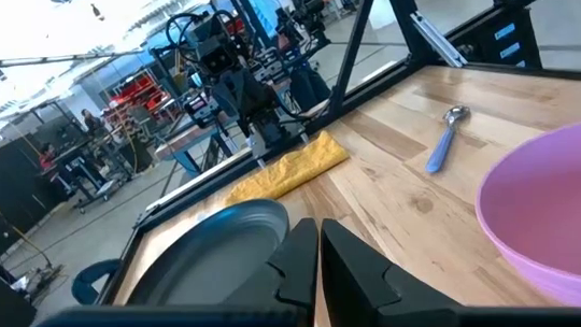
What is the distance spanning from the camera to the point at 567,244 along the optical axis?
253mm

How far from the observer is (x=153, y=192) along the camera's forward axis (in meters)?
4.215

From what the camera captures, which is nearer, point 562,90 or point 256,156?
point 562,90

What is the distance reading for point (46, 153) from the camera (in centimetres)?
457.2

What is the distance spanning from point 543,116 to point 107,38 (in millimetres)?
4996

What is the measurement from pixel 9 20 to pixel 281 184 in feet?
16.660

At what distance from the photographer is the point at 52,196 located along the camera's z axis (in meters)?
4.701

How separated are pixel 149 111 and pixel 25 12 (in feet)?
5.634

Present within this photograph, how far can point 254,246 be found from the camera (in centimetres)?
45.8

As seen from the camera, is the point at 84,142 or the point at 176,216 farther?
the point at 84,142

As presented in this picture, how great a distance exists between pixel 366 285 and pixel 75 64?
5.287 meters

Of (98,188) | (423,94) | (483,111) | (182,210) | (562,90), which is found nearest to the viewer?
(562,90)

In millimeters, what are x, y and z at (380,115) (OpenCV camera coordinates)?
(165, -87, 641)

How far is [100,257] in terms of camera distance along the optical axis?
128.31 inches

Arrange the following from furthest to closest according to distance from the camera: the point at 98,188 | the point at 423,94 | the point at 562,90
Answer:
the point at 98,188 → the point at 423,94 → the point at 562,90

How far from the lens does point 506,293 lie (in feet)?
0.809

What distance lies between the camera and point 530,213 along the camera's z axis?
268 mm

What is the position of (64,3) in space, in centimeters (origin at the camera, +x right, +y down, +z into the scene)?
(-269.5, -189.9, 418.6)

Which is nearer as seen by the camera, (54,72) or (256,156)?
(256,156)

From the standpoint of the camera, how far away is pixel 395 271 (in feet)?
0.229

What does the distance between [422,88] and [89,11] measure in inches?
189.77

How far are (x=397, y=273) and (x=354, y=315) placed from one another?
12 mm

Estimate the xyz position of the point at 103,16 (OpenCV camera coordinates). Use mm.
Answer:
(-2292, -1800, 4318)
